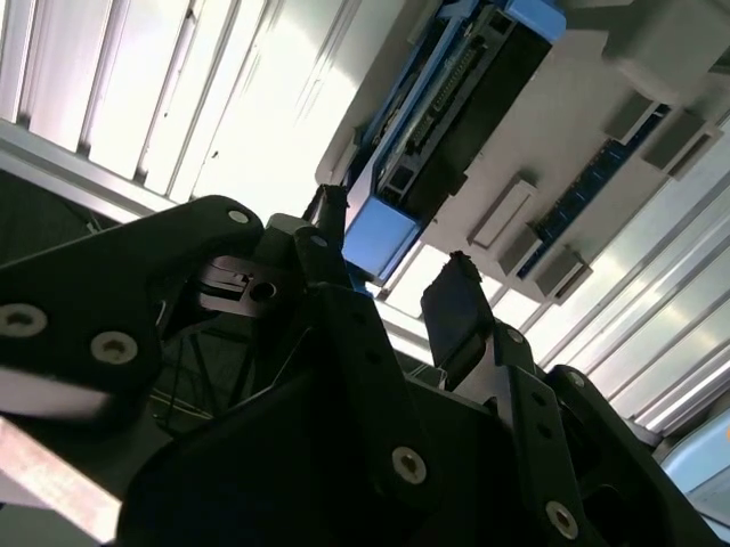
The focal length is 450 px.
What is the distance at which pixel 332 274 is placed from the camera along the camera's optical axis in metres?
0.103

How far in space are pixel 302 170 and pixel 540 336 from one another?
24.0 cm

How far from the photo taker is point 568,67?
270mm

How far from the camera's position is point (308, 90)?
288 millimetres

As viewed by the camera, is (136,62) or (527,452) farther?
(136,62)

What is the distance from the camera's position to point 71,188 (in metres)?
0.318

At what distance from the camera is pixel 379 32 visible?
271 millimetres

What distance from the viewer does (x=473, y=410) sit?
0.091 meters

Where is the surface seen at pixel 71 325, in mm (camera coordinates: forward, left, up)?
(61, 40, -7)

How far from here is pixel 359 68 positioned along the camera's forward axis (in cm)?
28.1

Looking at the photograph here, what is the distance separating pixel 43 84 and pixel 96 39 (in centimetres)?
4.9

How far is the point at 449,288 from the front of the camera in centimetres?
14.5

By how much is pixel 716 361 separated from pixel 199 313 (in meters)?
0.461

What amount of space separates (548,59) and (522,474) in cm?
26.7

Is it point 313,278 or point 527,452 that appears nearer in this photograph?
point 527,452

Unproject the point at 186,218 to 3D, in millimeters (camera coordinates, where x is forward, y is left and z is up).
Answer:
(94, 37, 11)

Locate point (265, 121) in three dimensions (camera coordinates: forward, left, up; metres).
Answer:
(0.298, 0.064, 0.099)

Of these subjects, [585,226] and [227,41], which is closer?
[227,41]

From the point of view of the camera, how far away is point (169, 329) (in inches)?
3.67

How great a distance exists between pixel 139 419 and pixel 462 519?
0.050m

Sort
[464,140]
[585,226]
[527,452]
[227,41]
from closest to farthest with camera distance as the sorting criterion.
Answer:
[527,452] → [464,140] → [227,41] → [585,226]

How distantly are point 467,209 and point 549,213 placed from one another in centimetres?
5.8

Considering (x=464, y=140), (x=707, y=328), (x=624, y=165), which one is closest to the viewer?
(x=464, y=140)
